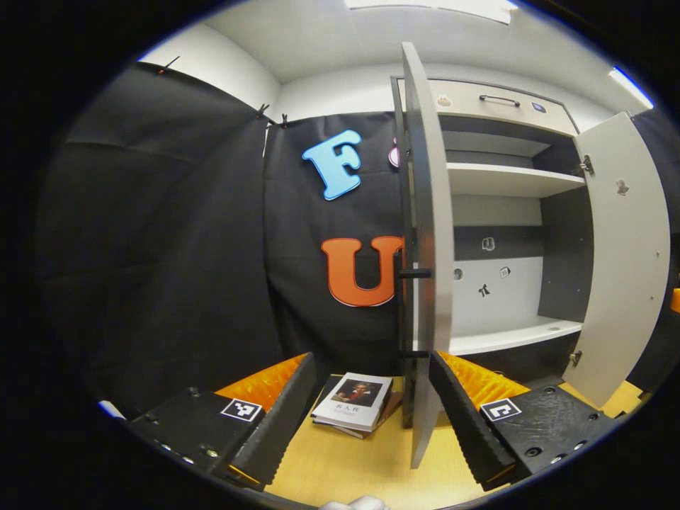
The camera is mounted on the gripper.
[request] In terms of distance to the camera, which is greater: the book seen at x=355, y=403 or the surface at x=195, y=253?
1) the book seen at x=355, y=403 2) the surface at x=195, y=253
[reply] 2
[request] Do you think the surface at x=266, y=275 or the surface at x=199, y=171 is closer to the camera?
1) the surface at x=199, y=171 2) the surface at x=266, y=275
[reply] 1
[request] The surface at x=360, y=299 — depth?
1) 0.27 metres 2) 0.40 metres 3) 0.59 metres 4) 0.86 metres
[reply] 4
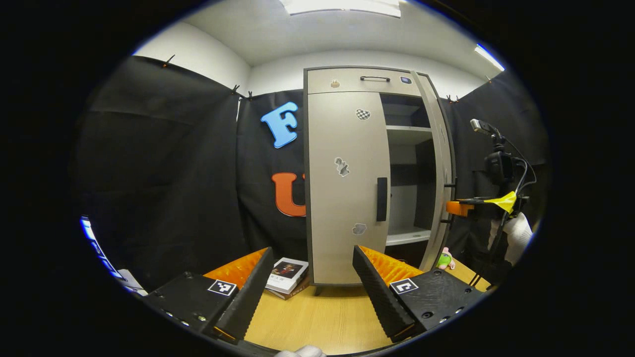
[request] In terms of distance to the camera, which is greater: the beige shoe cabinet seen at x=342, y=82 or the surface at x=278, y=105?
1) the surface at x=278, y=105 2) the beige shoe cabinet seen at x=342, y=82
[reply] 1
[request] Do you think the surface at x=346, y=87 or the surface at x=209, y=105 is closer to the camera?
1) the surface at x=346, y=87 2) the surface at x=209, y=105
[reply] 1
[request] The surface at x=387, y=146 — depth?
1) 0.15 metres 2) 0.26 metres 3) 0.45 metres
[reply] 3
